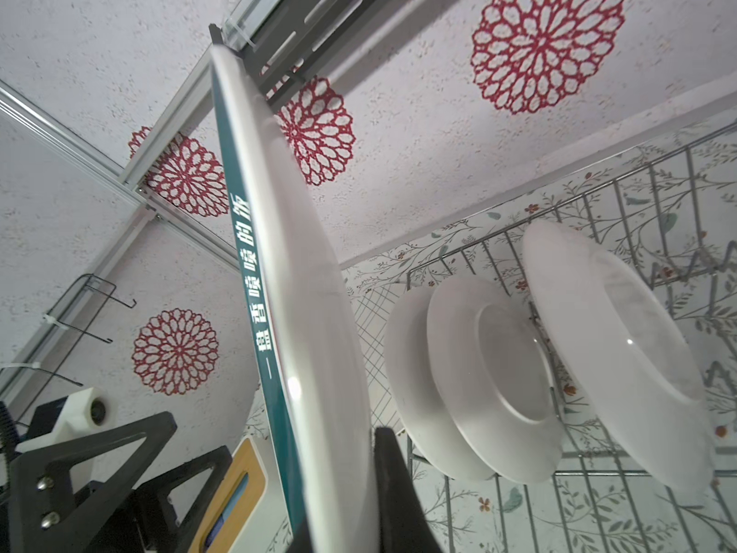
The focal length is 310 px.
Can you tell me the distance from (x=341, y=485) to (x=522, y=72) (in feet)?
1.668

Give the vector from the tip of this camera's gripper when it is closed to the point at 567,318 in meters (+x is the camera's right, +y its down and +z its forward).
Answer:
(0.127, -0.024, 0.100)

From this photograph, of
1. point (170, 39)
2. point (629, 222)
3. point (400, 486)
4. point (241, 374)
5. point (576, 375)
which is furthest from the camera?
point (241, 374)

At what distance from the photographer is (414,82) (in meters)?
0.441

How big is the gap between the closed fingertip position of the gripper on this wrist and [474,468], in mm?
216

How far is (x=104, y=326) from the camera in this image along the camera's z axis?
0.571 meters

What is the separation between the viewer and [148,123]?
0.541 meters

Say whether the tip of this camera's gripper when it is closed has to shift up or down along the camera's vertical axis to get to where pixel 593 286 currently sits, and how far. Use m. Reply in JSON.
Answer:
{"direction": "up", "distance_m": 0.042}

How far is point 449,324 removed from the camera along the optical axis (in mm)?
267

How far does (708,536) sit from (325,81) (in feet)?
1.934

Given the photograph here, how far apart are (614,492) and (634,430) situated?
14.1 centimetres

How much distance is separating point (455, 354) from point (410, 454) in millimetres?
210

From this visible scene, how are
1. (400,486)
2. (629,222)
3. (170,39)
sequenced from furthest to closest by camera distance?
(170,39) → (629,222) → (400,486)

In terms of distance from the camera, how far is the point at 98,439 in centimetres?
19.8

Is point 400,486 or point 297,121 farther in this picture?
point 297,121

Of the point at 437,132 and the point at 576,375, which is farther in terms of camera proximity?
the point at 437,132

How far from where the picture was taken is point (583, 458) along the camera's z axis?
0.953 feet

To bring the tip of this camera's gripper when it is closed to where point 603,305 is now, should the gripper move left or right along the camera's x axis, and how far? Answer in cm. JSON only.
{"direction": "right", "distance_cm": 15.5}

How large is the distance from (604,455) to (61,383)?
29.53 inches

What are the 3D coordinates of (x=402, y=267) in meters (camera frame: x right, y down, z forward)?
(0.065, -0.017, 0.590)

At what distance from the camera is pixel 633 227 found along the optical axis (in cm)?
36.4

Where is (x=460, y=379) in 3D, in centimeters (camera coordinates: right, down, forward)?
(7.2, 7.6, 24.4)

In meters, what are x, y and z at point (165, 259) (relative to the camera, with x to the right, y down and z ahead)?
(-0.457, -0.036, 0.687)

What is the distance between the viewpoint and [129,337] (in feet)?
1.965

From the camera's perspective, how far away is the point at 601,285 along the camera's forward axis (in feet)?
0.698

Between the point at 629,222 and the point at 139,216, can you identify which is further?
the point at 139,216

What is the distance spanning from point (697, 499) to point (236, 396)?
2.489 ft
